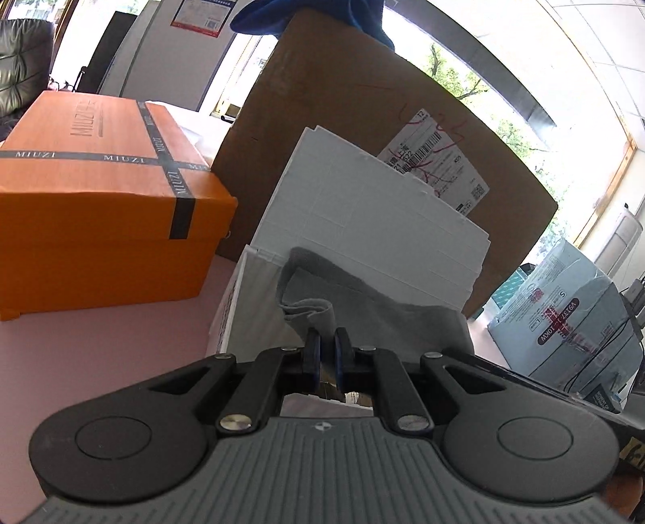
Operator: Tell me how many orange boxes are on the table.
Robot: There is one orange box.
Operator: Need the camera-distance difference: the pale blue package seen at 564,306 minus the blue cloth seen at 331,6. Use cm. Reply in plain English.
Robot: By about 25.1 cm.
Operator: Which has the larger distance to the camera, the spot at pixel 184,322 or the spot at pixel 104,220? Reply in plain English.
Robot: My answer is the spot at pixel 184,322.
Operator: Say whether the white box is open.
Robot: Yes, the white box's lid is raised.
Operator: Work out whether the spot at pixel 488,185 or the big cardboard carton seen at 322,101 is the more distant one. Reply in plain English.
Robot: The spot at pixel 488,185 is farther.
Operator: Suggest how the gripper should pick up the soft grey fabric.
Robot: Pinch a fold and lift gently.
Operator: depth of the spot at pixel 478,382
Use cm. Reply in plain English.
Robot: Close to 7.7 cm.
